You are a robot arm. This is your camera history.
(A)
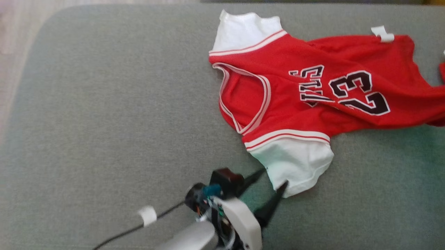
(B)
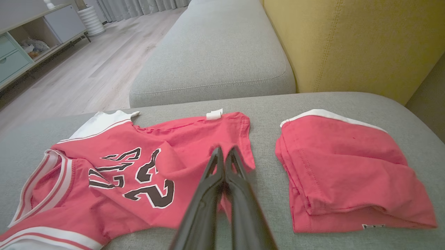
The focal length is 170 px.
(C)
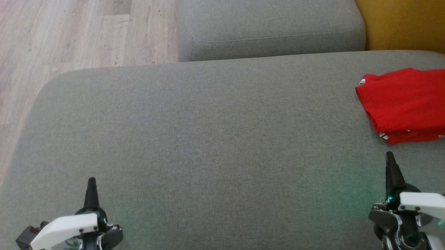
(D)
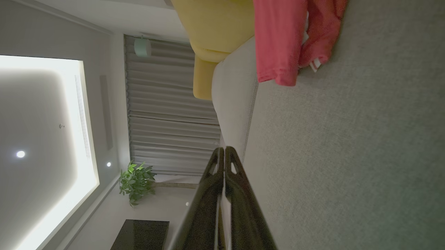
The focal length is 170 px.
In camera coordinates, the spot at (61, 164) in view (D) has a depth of 2316 millimeters.
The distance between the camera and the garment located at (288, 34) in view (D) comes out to 172 millimeters.
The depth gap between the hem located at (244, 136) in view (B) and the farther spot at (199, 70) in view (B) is 264 millimeters.
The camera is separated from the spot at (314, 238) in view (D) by 158 millimeters.
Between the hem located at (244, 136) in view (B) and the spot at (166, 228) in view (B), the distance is 177 millimeters.
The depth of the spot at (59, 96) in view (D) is 2261 millimeters.
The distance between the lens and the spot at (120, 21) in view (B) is 3272 millimeters.
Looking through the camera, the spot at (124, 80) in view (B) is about 1430 millimeters away.
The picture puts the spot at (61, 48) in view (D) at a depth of 2251 millimeters.
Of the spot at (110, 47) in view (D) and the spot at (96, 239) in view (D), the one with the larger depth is the spot at (110, 47) in view (D).
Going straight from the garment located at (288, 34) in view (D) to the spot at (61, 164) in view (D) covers 3236 millimeters.
